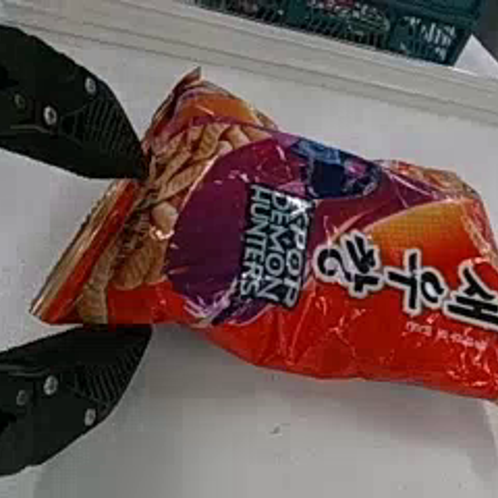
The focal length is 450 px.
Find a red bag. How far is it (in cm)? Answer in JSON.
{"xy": [339, 279], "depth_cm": 19.9}
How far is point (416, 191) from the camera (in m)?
0.225
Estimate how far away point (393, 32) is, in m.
0.483
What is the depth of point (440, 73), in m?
0.445
